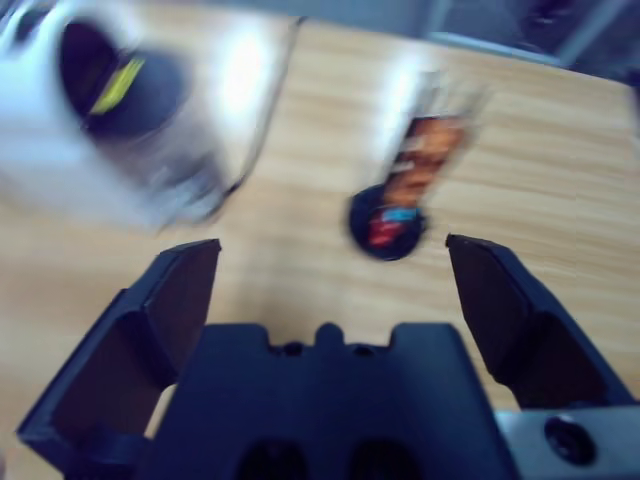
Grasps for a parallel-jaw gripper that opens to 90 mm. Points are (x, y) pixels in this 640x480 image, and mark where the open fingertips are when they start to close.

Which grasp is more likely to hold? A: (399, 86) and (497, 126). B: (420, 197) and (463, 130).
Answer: B

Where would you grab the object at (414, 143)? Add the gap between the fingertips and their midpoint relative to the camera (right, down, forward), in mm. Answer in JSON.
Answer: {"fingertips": [[390, 123], [468, 157]], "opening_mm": 67, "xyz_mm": [81, -92, 238]}

